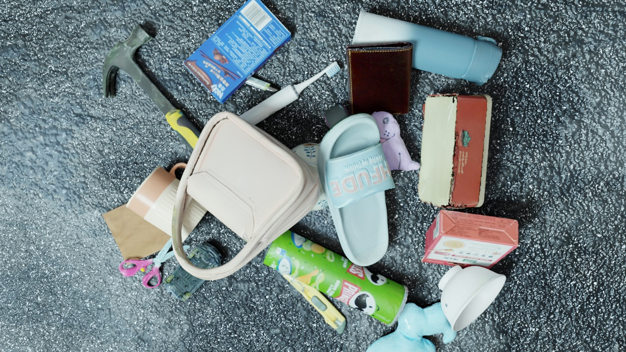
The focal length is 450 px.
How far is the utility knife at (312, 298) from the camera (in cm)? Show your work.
Edge pixels: (284, 274), (341, 333)
Real size parallel to the image plane ≈ 14.3 cm
Size in the image = √((341 - 284)² + (333 - 274)²) = 82 px
Depth = focal length · real size / size in the image = 450 · 14.3 / 82 = 78.5 cm
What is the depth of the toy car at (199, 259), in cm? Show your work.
Edge pixels: (215, 247), (172, 294)
Real size parallel to the image plane ≈ 11.0 cm
Size in the image = √((215 - 172)² + (294 - 247)²) = 64 px
Depth = focal length · real size / size in the image = 450 · 11.0 / 64 = 77.3 cm
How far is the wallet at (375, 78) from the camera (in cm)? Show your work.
Edge pixels: (392, 42), (392, 114)
Real size parallel to the image plane ≈ 10.9 cm
Size in the image = 114 - 42 = 72 px
Depth = focal length · real size / size in the image = 450 · 10.9 / 72 = 68.1 cm
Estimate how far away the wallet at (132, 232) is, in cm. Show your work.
Edge pixels: (125, 204), (150, 255)
Real size parallel to the image plane ≈ 9.9 cm
Size in the image = √((150 - 125)² + (255 - 204)²) = 57 px
Depth = focal length · real size / size in the image = 450 · 9.9 / 57 = 78.2 cm
